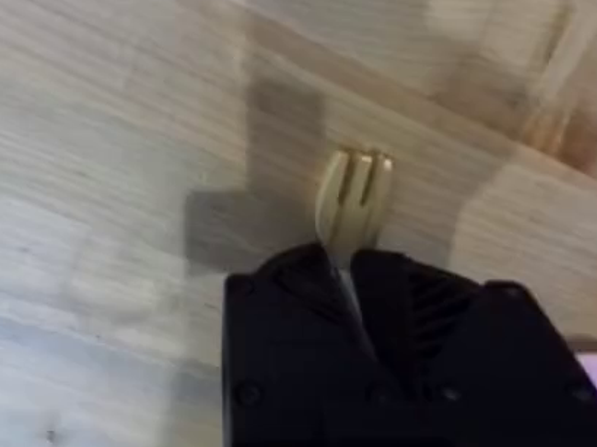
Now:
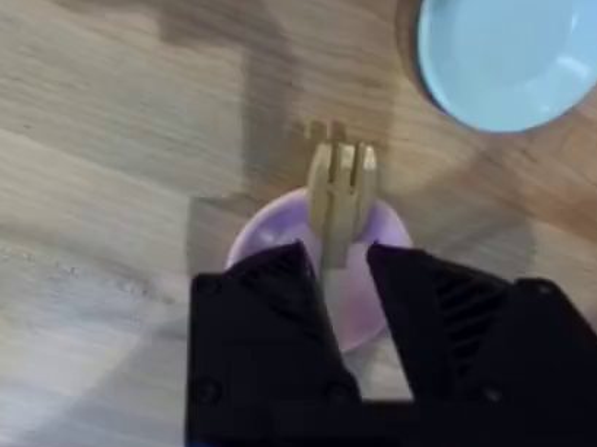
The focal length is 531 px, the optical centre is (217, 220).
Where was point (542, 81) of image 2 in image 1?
out of view
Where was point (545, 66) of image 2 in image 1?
out of view
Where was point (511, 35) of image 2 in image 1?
out of view
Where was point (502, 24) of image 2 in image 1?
out of view
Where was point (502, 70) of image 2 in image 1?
out of view
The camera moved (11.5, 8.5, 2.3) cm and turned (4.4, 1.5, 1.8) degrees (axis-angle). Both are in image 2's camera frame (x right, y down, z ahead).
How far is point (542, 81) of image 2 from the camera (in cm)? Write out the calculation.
Same point in image 1: out of view, so can't triangulate
Estimated depth ≈ 20.6 cm
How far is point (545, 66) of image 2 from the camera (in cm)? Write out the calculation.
Same point in image 1: out of view, so can't triangulate
Estimated depth ≈ 20.5 cm
